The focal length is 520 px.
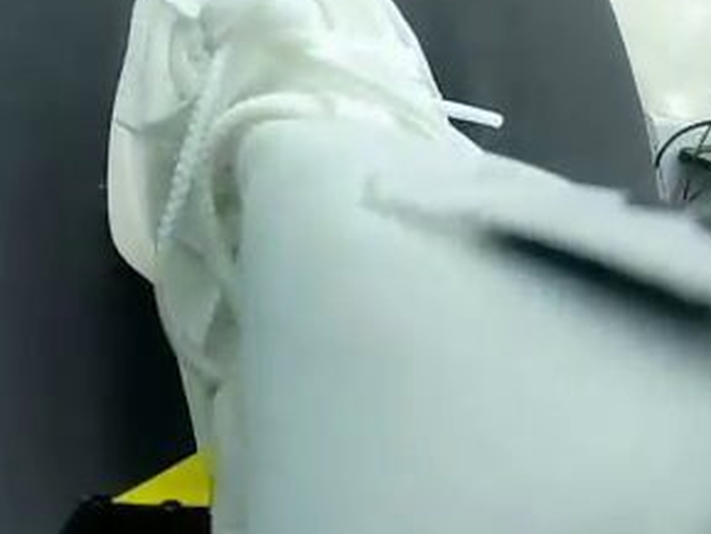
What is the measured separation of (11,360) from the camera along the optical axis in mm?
147

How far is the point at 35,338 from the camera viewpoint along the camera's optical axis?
150mm

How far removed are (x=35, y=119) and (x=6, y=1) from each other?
0.061m

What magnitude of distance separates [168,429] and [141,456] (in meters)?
0.014

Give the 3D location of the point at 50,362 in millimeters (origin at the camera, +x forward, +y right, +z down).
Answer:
(151, -102, 33)

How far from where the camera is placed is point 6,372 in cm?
14.6

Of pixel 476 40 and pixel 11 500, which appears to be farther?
pixel 476 40

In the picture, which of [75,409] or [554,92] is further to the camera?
[554,92]

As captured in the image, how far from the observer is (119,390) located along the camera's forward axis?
0.157m

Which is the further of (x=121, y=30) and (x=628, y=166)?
(x=628, y=166)

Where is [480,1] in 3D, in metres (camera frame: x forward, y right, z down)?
(0.212, 0.064, -0.119)

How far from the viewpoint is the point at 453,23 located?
0.206 meters

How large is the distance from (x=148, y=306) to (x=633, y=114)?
0.246 metres

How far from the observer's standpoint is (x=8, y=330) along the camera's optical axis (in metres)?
0.148

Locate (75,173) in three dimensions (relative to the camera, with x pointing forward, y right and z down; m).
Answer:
(0.159, -0.096, -0.033)

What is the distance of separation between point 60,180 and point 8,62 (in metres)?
0.057

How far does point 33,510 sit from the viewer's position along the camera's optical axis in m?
0.144

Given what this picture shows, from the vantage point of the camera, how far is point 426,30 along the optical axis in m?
0.202

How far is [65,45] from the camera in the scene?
16.1 cm

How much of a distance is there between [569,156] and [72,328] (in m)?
0.213

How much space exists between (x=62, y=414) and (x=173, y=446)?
0.040 m
